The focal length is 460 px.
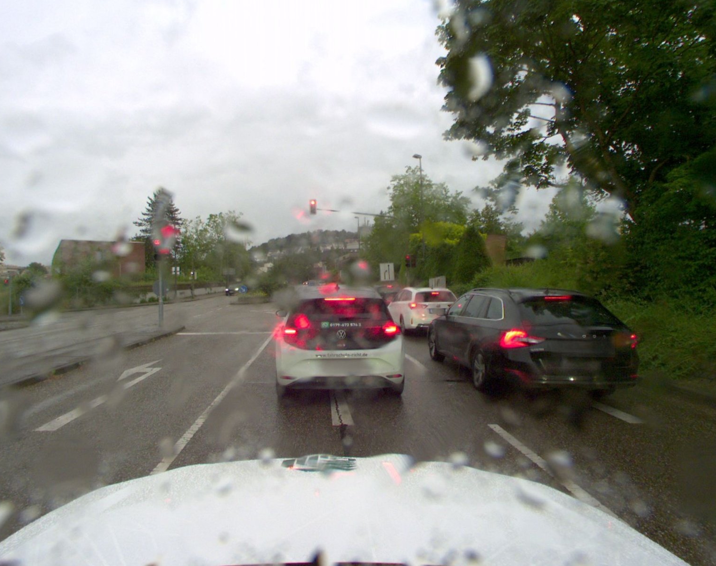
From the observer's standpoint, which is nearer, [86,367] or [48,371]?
[48,371]

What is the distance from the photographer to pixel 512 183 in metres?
15.6

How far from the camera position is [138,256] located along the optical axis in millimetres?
75940

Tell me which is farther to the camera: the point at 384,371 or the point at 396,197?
the point at 396,197

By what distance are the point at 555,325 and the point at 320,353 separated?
2873 mm

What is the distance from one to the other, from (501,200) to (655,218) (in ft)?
20.1

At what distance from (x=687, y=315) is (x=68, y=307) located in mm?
41721

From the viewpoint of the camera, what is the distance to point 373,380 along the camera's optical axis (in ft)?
19.0

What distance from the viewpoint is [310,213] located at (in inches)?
1150

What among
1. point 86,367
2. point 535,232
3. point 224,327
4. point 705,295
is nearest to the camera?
point 86,367

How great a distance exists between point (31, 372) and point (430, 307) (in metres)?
9.76

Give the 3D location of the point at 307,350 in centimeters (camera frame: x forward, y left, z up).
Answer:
(580, 68, -85)

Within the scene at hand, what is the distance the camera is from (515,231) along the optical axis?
80059 millimetres

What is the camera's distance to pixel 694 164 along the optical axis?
954 cm

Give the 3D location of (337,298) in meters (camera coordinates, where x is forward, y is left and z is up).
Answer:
(6.08, 0.32, -0.20)

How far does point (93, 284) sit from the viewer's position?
38963mm

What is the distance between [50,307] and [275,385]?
3889 centimetres

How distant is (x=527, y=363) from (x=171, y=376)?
5.51 meters

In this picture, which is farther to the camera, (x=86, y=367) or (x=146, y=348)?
(x=146, y=348)

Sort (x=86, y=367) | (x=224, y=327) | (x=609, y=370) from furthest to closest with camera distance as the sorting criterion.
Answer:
1. (x=224, y=327)
2. (x=86, y=367)
3. (x=609, y=370)

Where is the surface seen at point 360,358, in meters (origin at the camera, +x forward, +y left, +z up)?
(5.85, 0.01, -0.95)

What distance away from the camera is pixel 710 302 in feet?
29.9

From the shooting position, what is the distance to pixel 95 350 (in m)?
9.78
